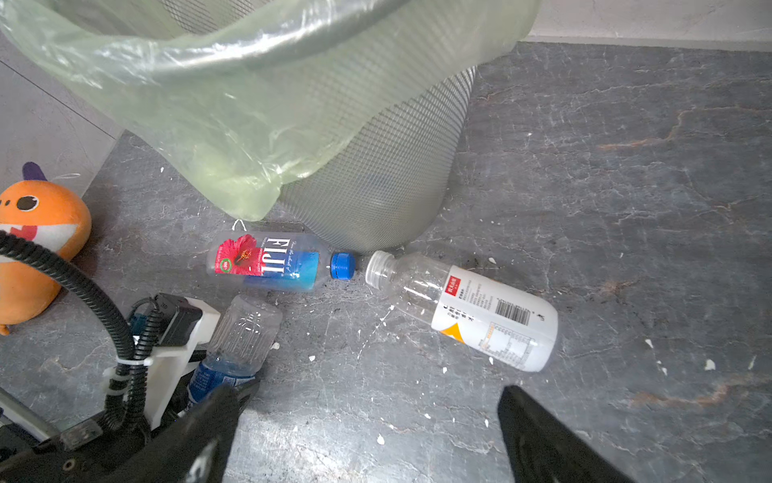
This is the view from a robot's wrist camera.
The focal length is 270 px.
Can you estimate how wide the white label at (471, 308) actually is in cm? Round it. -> 6
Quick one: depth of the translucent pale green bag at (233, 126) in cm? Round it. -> 11
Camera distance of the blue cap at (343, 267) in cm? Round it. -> 31
